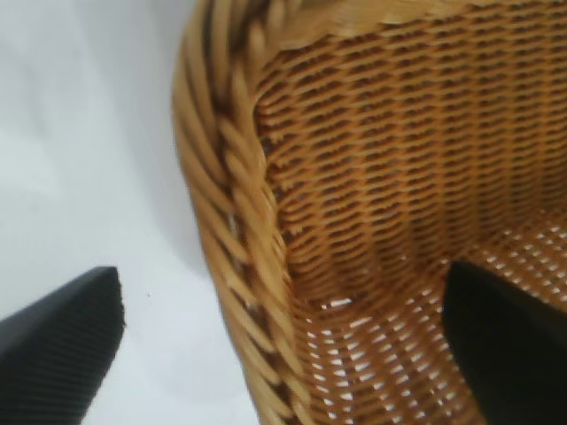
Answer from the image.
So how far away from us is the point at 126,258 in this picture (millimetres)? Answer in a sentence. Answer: Seen from the camera, the point at 126,258 lies at a depth of 183 millimetres.
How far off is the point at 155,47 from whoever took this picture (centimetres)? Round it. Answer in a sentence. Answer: The camera is separated from the point at 155,47 by 16 centimetres.
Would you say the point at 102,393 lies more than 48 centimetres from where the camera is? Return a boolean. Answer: False
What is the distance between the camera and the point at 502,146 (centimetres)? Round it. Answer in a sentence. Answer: The distance between the lens and the point at 502,146 is 23 centimetres.
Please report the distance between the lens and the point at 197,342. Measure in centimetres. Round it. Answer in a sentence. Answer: The estimated depth of the point at 197,342 from the camera is 21 centimetres.
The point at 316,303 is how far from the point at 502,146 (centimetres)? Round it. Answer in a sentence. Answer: The 3D distance between the point at 502,146 and the point at 316,303 comes to 12 centimetres.
